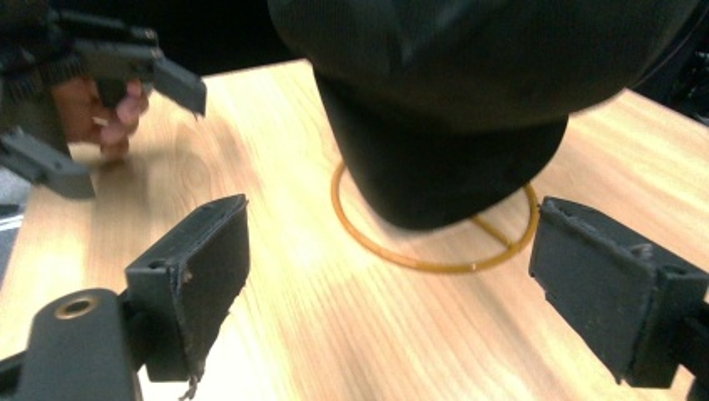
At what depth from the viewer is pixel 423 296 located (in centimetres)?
22.4

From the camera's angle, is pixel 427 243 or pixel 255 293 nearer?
pixel 255 293

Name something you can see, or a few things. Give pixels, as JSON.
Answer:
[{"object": "ring", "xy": [435, 251]}, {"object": "cap", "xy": [469, 101]}]

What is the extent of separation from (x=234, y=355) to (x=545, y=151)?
25.2 cm

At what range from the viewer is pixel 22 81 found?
201 millimetres

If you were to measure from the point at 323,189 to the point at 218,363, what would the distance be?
0.148 meters

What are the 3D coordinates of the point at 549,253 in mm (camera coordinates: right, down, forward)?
(49, 13, 91)

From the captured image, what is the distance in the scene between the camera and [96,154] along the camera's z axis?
1.060ft

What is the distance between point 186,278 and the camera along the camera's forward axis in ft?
0.218

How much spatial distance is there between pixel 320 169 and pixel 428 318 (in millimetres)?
156

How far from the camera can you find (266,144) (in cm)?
33.8

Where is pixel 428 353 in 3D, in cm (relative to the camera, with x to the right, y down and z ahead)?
(4.2, 8.3, 19.8)

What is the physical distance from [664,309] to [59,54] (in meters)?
0.303

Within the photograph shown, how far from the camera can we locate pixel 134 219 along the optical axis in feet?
0.877

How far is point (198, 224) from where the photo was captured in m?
0.081

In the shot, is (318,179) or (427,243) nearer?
(427,243)

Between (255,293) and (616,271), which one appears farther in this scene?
(255,293)

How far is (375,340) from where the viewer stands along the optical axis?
0.668 ft
